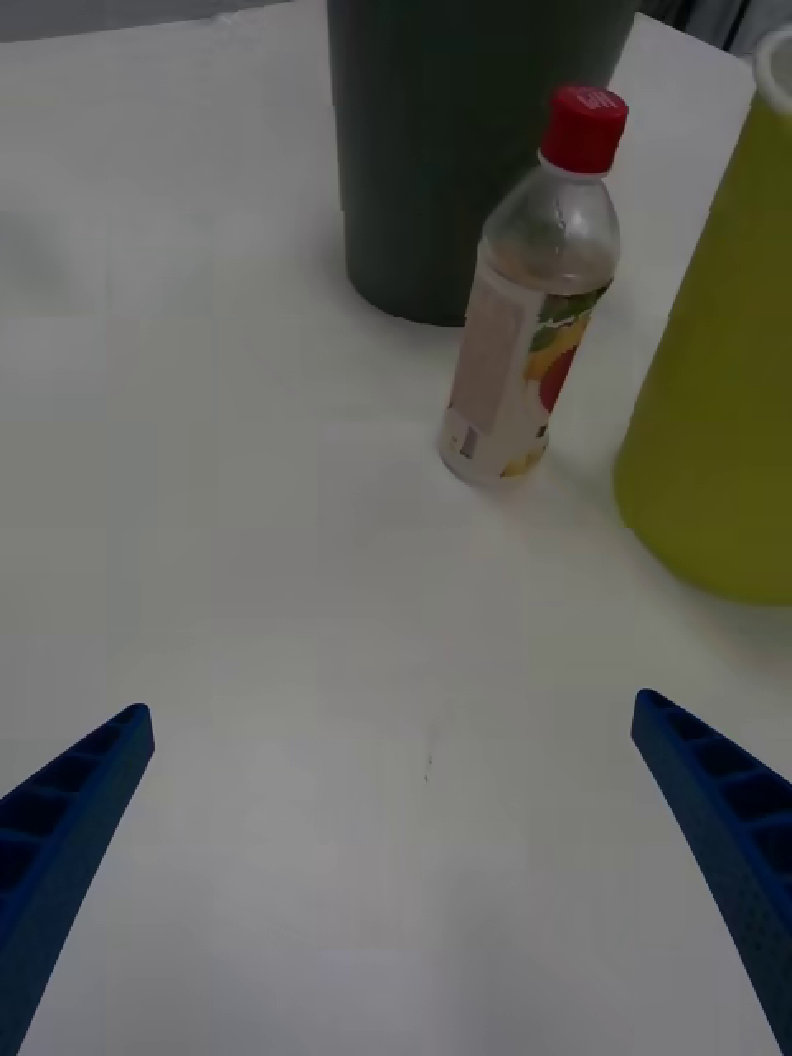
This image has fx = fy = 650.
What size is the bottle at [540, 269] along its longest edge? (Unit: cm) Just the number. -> 20.7
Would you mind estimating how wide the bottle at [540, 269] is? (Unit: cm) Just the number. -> 5.8
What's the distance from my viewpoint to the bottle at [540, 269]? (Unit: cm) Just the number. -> 28.8
